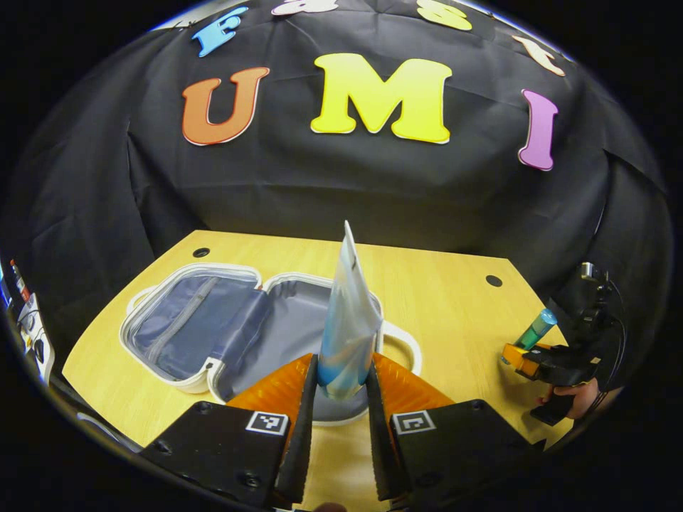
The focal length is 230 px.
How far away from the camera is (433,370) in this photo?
0.306 meters

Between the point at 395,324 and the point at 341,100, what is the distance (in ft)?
1.898

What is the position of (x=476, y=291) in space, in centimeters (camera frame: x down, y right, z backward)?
(9.7, 33.3, -48.6)

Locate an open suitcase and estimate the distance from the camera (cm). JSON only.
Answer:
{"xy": [234, 334], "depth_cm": 28.1}

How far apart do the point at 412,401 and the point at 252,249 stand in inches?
23.65

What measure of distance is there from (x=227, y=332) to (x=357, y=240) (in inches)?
18.29

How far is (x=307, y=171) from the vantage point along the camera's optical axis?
544 mm

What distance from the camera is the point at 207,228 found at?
68.2 centimetres

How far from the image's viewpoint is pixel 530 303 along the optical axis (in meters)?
0.436

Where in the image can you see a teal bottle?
(535,328)

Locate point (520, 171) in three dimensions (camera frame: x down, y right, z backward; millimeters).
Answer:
(-275, 500, -448)

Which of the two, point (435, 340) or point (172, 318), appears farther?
point (435, 340)

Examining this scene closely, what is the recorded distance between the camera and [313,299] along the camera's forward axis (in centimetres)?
42.0

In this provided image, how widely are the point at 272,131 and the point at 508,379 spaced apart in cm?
80.8

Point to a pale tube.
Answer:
[347,321]

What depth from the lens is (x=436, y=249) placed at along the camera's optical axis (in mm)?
642

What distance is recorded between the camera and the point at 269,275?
1.665 ft

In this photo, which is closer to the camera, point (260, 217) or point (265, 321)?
point (265, 321)

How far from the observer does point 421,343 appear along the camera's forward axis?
357 mm

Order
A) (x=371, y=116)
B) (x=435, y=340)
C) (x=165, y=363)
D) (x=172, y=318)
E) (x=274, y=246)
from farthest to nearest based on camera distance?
(x=274, y=246) → (x=371, y=116) → (x=435, y=340) → (x=172, y=318) → (x=165, y=363)
